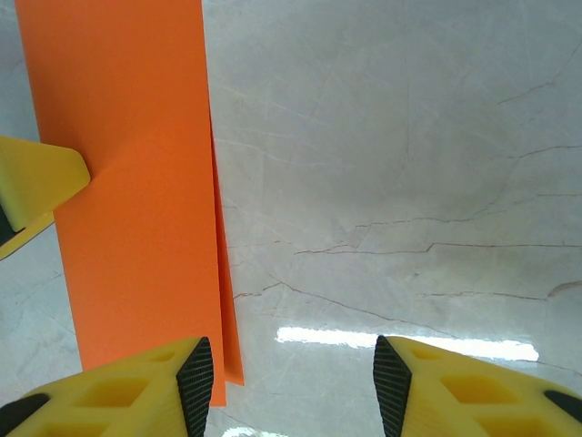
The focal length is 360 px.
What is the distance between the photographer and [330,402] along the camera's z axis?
0.15m

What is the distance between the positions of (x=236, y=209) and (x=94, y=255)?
8.9 cm

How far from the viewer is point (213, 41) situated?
0.14 m

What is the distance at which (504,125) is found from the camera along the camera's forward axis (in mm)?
99

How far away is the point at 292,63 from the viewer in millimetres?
124

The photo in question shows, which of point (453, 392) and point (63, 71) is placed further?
point (63, 71)

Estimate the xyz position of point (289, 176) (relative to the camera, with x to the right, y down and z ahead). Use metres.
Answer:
(0.001, -0.016, 0.135)

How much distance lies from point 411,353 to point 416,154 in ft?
0.20

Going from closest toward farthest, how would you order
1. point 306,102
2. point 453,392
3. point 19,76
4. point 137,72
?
point 453,392 < point 306,102 < point 137,72 < point 19,76

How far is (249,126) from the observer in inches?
5.44

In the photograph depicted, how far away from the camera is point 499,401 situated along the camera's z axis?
63mm

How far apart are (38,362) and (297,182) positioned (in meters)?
0.27

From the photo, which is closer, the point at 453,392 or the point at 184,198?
the point at 453,392

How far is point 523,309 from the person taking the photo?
106 mm

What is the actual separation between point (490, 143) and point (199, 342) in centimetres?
9.5

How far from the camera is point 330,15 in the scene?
115 millimetres

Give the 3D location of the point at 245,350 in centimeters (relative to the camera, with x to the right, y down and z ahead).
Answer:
(-1.9, 6.1, 16.6)
